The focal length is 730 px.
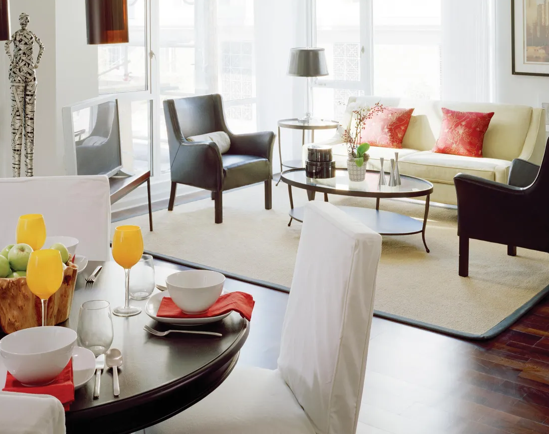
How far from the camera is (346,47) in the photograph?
7871mm

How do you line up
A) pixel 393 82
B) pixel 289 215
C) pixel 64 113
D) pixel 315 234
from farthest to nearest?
pixel 393 82 > pixel 289 215 > pixel 64 113 > pixel 315 234

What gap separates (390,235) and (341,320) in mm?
3639

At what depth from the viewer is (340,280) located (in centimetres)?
181

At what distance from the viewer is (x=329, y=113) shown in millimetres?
8165

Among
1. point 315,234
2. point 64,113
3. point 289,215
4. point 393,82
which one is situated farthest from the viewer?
point 393,82

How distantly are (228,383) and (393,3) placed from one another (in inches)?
244

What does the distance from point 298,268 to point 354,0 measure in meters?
6.14

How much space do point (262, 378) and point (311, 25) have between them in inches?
257

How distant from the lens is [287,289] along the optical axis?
434cm

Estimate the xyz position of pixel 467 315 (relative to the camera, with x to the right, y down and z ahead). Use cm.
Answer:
(103, 53, 390)

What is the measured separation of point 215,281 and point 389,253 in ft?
10.9

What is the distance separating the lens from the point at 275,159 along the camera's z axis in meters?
8.11

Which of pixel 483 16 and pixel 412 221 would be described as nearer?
pixel 412 221

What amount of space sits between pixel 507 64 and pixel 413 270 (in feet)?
9.75

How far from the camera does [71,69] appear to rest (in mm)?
5632

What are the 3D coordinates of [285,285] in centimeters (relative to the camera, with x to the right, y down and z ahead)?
(6, 41, 442)

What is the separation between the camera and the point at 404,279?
451cm

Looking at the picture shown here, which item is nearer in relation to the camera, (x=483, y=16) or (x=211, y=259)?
(x=211, y=259)

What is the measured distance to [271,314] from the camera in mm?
3998

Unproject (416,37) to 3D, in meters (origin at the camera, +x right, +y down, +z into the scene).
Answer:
(1.44, -1.83, 7.35)

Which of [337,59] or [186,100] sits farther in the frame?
[337,59]

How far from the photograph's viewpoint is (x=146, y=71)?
6.62 meters
